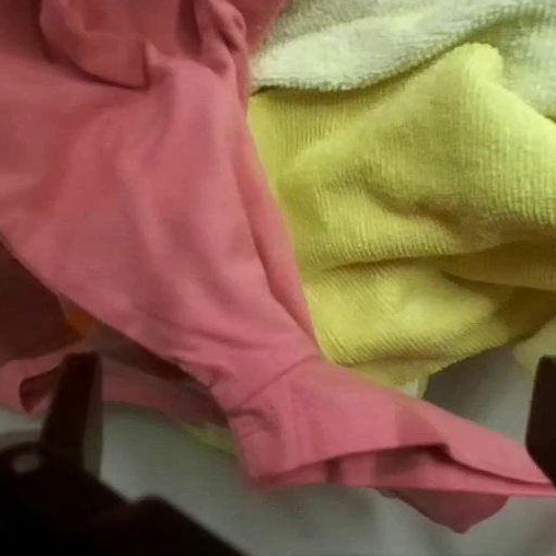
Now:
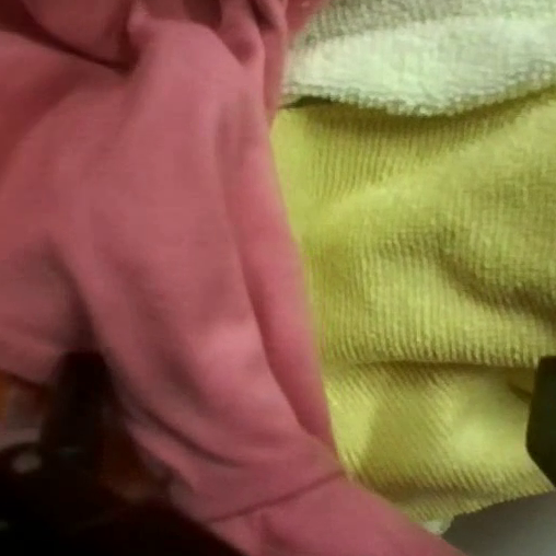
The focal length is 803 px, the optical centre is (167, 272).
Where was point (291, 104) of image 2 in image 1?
[255, 92]
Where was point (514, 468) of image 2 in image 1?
[448, 331]
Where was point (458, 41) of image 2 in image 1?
[360, 36]
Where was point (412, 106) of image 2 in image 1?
[336, 85]
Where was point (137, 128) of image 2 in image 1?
[142, 126]
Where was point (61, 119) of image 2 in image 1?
[95, 125]
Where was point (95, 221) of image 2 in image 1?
[123, 188]
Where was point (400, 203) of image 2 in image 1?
[334, 151]
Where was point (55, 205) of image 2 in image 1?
[97, 180]
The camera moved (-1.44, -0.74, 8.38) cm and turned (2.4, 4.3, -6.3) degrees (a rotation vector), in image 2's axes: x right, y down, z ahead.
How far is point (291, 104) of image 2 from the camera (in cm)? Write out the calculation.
Same point in image 1: (255, 92)
Lens distortion: small
Corrected for the turn = (255, 92) rotated by (-2.4, -4.3, 6.3) degrees = (211, 135)
Shift in x = 211 - 291 = -80 px
Pixels from centre = 211 - 167 = 44 px
Depth = (focal length * move right - pixels from centre * move ahead) / shift = (803 * (-1.44) - 44 * 8.38) / (-80) = (-1156.32 - 368.72) / (-80) = -1525.04 / (-80) = 19.1 cm
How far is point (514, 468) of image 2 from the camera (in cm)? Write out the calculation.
Same point in image 1: (448, 331)
Lens distortion: small
Corrected for the turn = (448, 331) rotated by (-2.4, -4.3, 6.3) degrees = (373, 390)
Shift in x = 373 - 514 = -141 px
Pixels from centre = 373 - 167 = 206 px
Depth = (focal length * move right - pixels from centre * move ahead) / shift = (803 * (-1.44) - 206 * 8.38) / (-141) = (-1156.32 - 1726.28) / (-141) = -2882.6 / (-141) = 20.4 cm
